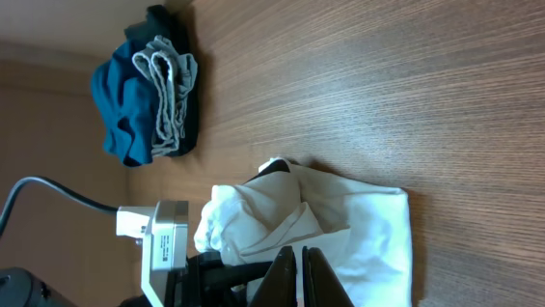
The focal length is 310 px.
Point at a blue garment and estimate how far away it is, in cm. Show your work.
Pixel: (125, 97)
Edges: (115, 51), (139, 164)
Apparent span = sqrt((139 - 115)**2 + (164 - 51)**2) = 116 px
Actual span ~ 19.7 cm
Distance = focal length * actual span / apparent span = 310 * 19.7 / 116 = 52.6 cm
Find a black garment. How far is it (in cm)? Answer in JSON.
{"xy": [161, 25], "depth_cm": 54.9}
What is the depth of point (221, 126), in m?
0.52
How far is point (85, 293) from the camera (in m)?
0.82
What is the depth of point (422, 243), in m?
0.28
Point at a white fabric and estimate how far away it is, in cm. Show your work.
Pixel: (159, 53)
Edges: (158, 35), (180, 137)
Apparent span = sqrt((180 - 158)**2 + (137 - 35)**2) = 104 px
Actual span ~ 18.1 cm
Distance = focal length * actual span / apparent span = 310 * 18.1 / 104 = 54.0 cm
